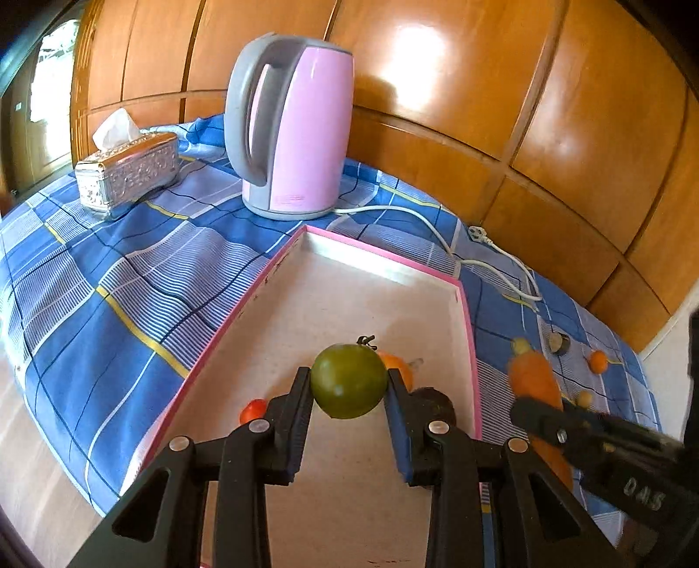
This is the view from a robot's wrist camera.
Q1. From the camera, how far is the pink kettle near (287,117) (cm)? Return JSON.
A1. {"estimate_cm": 24}

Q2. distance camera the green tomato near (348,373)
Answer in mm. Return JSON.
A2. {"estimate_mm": 102}

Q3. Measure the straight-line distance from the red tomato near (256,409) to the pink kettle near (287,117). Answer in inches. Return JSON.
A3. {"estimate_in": 11}

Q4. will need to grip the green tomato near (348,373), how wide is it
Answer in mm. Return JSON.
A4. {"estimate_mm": 31}

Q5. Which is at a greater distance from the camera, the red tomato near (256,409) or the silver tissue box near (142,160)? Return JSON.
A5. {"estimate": "silver tissue box"}

